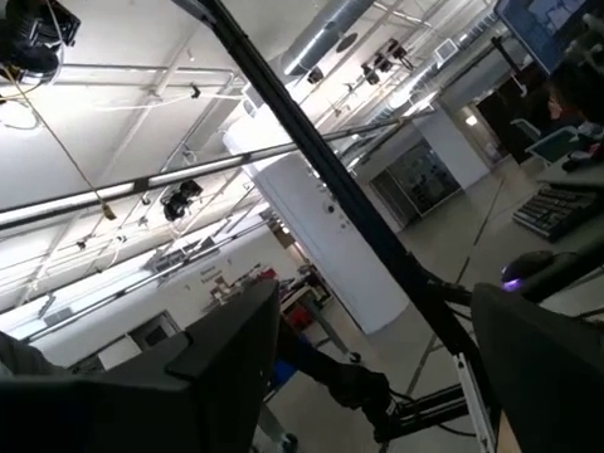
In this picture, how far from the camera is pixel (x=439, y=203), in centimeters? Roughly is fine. Roughly 524 centimeters from the viewpoint.
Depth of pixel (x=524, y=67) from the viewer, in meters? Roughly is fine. 4.23 meters or so.
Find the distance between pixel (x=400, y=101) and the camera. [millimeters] About 5294 millimeters from the camera.
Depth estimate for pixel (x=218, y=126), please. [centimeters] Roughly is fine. 465 centimeters or so.
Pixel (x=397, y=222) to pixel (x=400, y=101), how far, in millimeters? 1598 millimeters
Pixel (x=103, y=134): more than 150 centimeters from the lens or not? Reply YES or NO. YES
